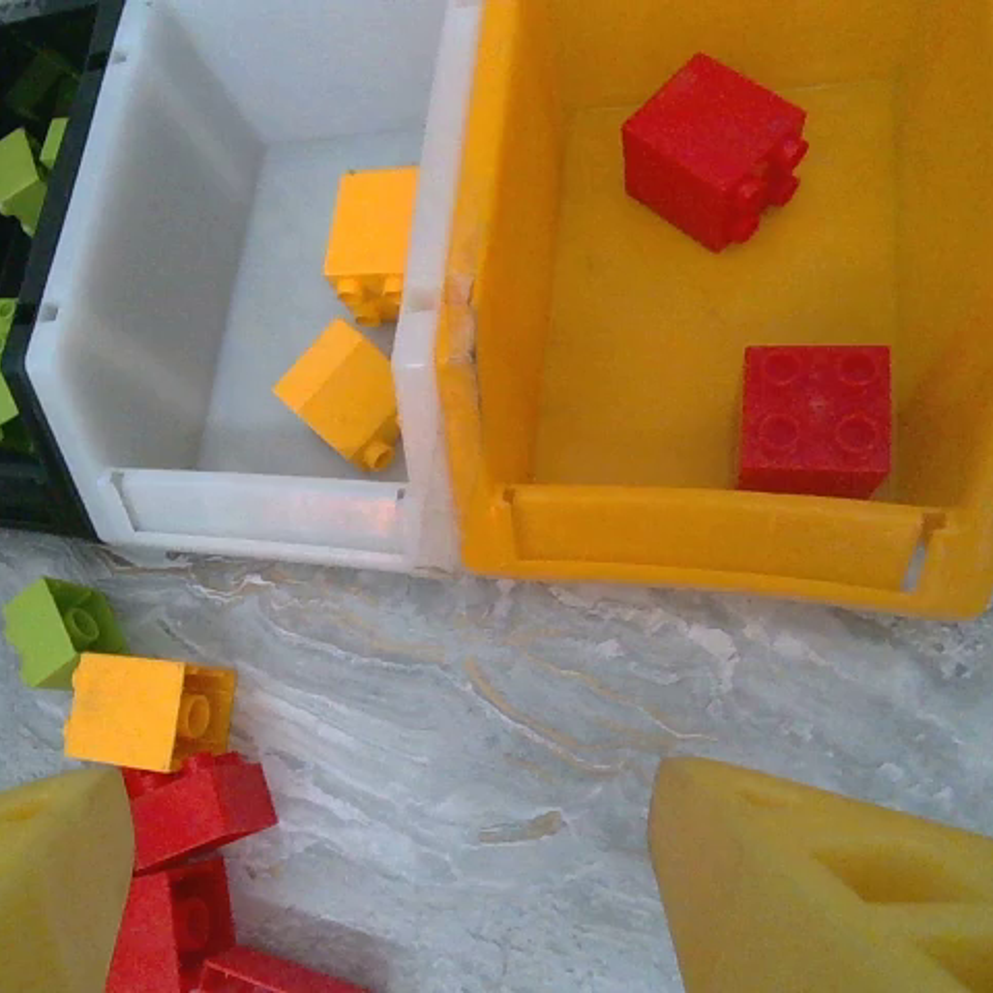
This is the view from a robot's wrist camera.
**If the robot picked up the red block at (716, 145), which horizontal direction would it need to carry it to reach the white rectangular plastic bin at (187, 294)?
a: left b: right**
a

**Do you think the red block at (716, 145) is narrow enough for the gripper fingers if they open to 2 cm?
a: No b: Yes**
a

**Toward the red block at (716, 145) in the image: is the white rectangular plastic bin at (187, 294) moved up or down?
a: down b: up**
b

